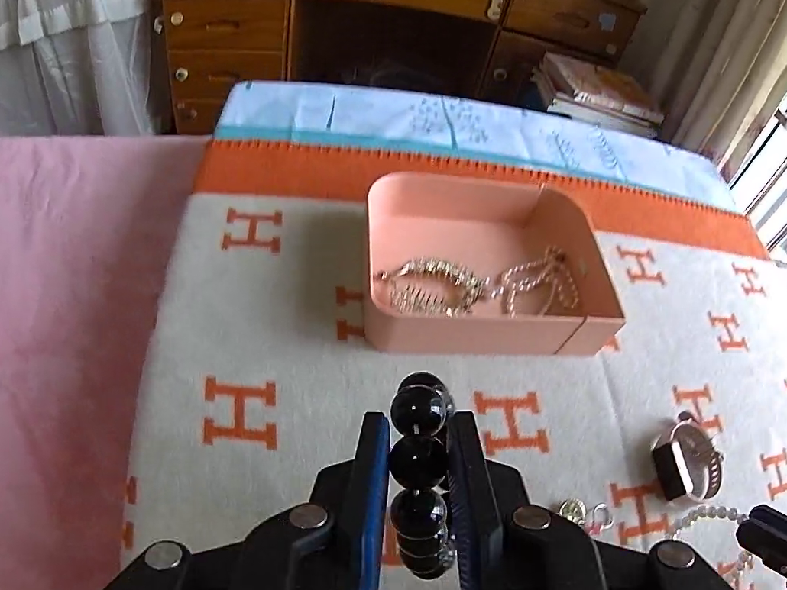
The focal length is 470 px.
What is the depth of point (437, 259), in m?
0.356
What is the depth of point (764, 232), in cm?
84.3
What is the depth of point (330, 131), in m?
0.430
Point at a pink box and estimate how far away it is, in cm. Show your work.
Location: (478, 224)
Edges: (367, 262), (605, 266)
Size in pixels = sqrt((605 - 367)^2 + (266 - 262)^2) = 238 px
Actual size ≈ 18.0 cm
Distance from the camera = focal length * actual size / size in pixels = 470 * 18.0 / 238 = 35.5 cm
